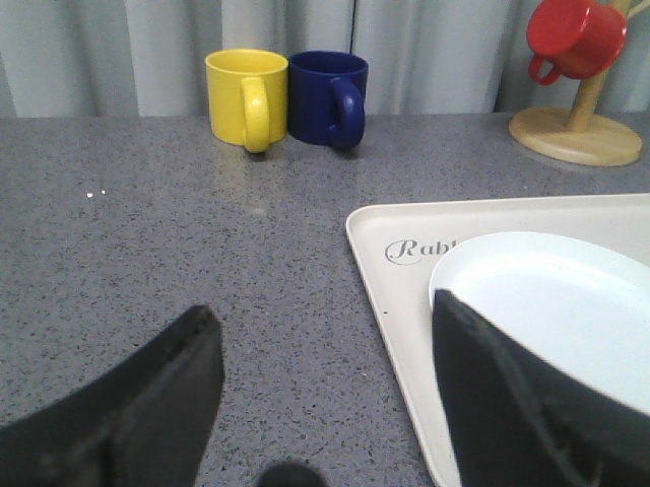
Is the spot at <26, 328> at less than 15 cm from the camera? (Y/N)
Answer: N.
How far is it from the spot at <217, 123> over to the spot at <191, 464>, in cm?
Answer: About 49.7 cm.
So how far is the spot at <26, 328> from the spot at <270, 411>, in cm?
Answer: About 16.8 cm.
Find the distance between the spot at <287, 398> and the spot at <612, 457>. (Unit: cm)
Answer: About 23.9 cm.
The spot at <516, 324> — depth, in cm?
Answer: About 33.7 cm.
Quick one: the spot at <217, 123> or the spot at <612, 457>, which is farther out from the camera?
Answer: The spot at <217, 123>.
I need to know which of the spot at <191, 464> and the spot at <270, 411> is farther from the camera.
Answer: The spot at <270, 411>.
